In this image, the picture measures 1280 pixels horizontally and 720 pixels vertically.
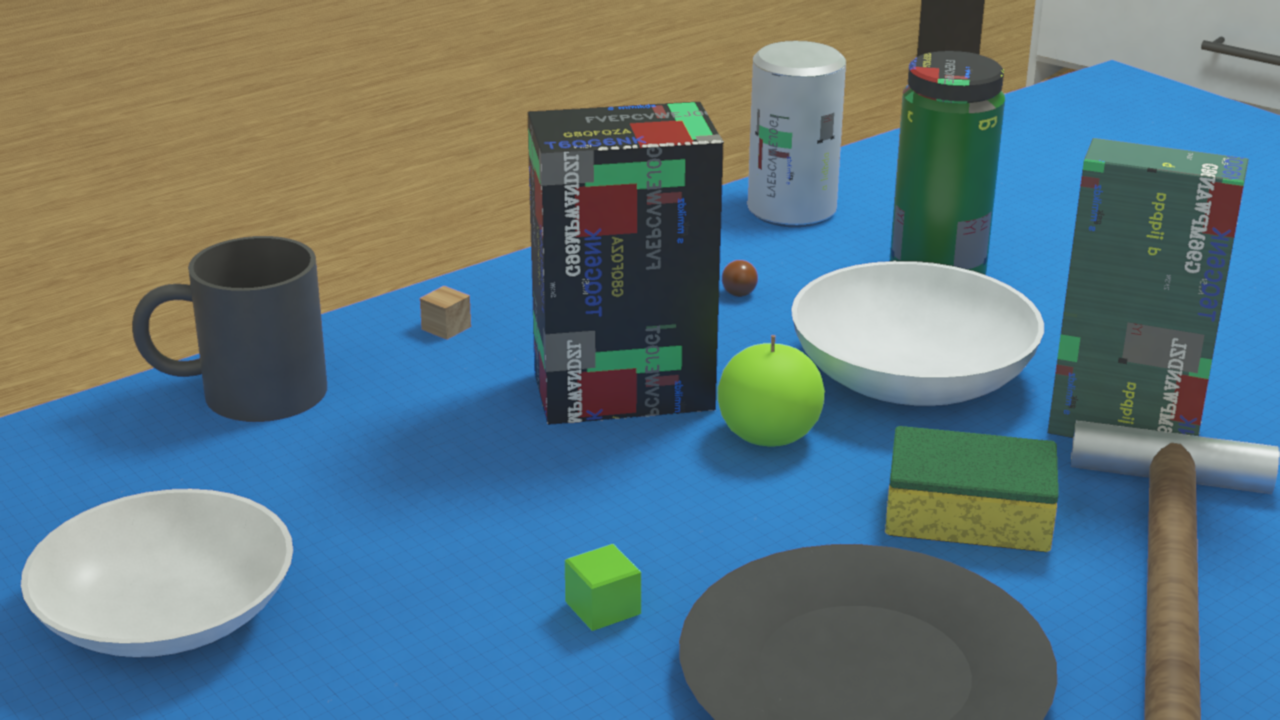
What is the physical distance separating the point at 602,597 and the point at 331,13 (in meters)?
3.016

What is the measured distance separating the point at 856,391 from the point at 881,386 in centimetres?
3.4

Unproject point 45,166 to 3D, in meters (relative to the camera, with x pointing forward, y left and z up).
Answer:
(3.004, 0.992, 0.323)

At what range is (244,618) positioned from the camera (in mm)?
863

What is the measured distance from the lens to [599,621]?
35.17 inches

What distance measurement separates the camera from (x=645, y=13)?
372.9cm

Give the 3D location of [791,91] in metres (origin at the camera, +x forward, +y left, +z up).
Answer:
(1.263, -0.106, 0.188)

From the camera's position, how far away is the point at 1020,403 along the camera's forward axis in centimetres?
109.5

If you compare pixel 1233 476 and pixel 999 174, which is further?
pixel 999 174

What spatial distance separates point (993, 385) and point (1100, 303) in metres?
0.083

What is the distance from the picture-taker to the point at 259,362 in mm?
1052

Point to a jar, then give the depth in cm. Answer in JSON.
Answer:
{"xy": [948, 160], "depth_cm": 117.2}

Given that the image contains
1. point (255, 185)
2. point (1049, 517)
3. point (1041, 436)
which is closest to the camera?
point (1049, 517)

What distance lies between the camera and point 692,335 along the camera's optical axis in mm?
1057

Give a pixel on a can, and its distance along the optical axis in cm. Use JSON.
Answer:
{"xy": [795, 133], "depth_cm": 127.8}

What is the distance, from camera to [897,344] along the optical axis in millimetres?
1152

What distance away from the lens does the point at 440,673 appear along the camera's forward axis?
2.842 ft

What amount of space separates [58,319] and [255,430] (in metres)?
1.578

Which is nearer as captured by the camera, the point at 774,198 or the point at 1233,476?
the point at 1233,476
